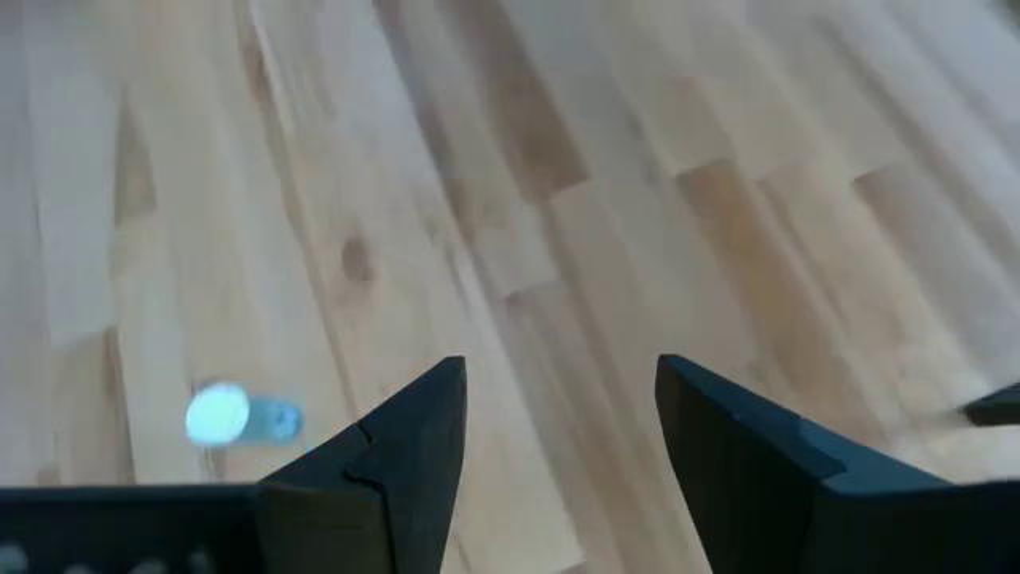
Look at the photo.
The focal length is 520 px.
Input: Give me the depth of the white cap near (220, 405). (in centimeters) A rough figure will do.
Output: about 23 centimeters
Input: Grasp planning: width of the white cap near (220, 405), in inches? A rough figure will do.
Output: about 1 inch
